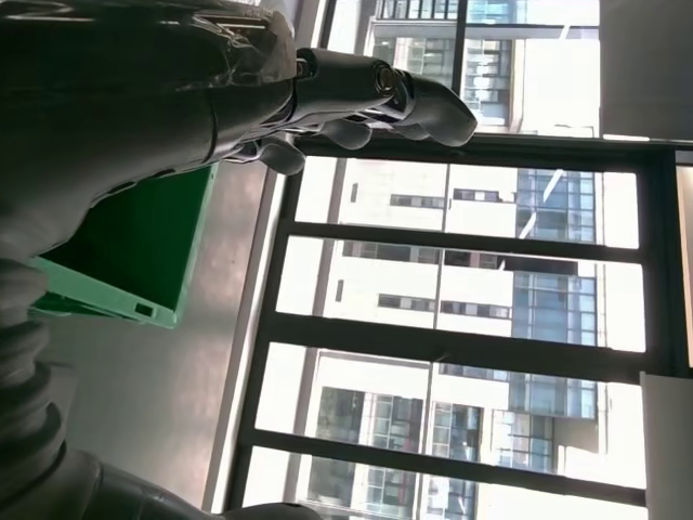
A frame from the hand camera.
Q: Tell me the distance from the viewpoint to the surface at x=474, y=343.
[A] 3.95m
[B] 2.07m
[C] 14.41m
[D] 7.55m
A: [B]
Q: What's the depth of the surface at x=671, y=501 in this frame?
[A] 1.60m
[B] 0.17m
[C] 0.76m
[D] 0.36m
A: [A]
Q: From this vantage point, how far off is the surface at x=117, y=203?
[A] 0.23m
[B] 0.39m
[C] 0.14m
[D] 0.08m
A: [B]
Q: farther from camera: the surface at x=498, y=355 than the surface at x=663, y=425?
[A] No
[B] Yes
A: [B]
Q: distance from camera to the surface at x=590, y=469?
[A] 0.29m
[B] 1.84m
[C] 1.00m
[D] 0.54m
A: [B]
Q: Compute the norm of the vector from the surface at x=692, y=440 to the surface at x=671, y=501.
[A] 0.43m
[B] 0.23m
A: [B]
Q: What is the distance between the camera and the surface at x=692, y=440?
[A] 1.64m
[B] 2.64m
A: [A]
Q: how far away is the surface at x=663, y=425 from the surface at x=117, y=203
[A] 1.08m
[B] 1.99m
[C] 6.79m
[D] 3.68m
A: [B]
